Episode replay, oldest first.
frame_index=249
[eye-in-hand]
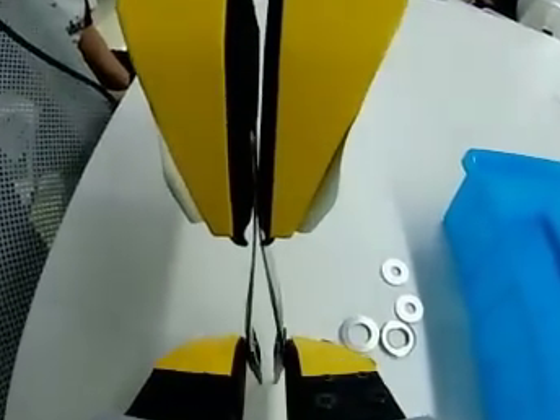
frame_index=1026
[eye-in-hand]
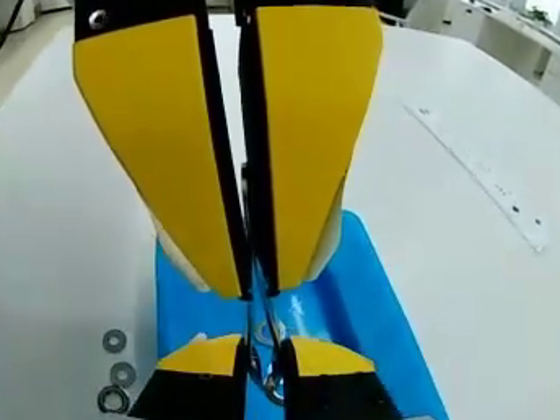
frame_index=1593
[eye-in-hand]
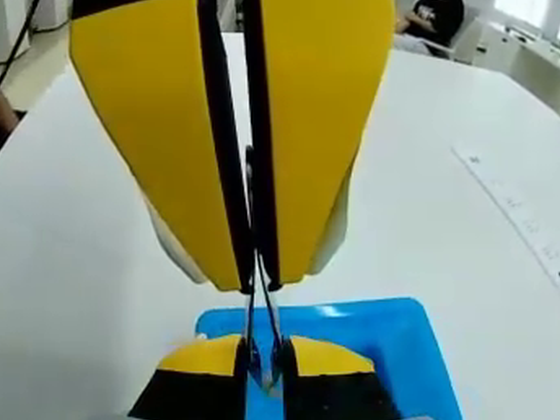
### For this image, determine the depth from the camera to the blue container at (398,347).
I'd estimate 184 millimetres.

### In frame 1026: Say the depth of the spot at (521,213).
318 millimetres or so.

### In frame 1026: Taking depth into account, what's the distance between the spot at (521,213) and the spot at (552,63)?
Somewhere around 2495 millimetres.

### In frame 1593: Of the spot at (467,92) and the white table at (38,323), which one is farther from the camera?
The spot at (467,92) is the more distant one.

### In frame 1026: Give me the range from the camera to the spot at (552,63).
About 1768 millimetres from the camera.

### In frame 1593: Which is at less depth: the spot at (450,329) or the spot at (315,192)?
Pretty sure it's the spot at (315,192).

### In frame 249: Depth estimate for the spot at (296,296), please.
I'd estimate 168 millimetres.

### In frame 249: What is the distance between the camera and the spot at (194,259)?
Somewhere near 177 millimetres.

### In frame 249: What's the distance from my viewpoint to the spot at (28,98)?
Looks like 179 millimetres.

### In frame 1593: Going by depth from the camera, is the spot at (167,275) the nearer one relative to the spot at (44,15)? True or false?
True

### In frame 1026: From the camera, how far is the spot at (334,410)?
Depth: 68 millimetres.

